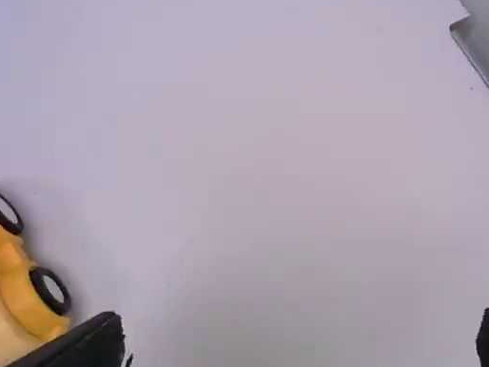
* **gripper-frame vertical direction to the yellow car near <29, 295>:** down
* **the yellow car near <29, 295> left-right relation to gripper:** left
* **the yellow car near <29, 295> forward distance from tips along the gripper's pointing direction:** 0.059 m
